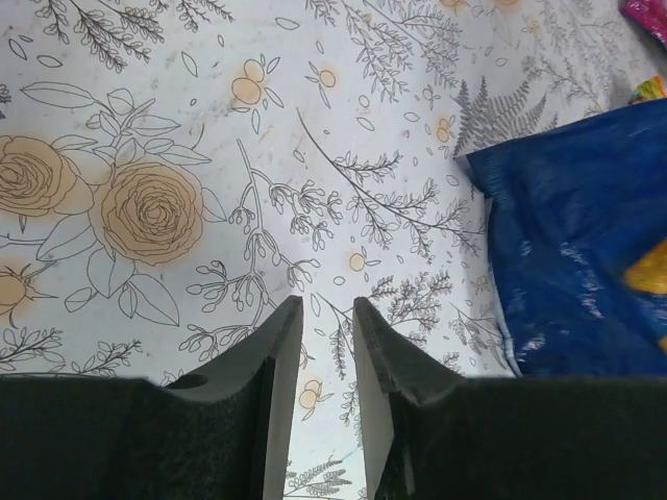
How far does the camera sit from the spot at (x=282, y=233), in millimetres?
182 millimetres or so.
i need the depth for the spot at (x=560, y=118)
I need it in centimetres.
29.4 centimetres from the camera.
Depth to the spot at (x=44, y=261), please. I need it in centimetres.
About 13.7 centimetres from the camera.
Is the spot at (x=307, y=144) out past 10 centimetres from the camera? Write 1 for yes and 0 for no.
1
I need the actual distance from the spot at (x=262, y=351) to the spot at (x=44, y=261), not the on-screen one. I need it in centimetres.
Around 9.6 centimetres, point to point.
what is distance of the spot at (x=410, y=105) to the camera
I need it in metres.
It's about 0.220 metres away.
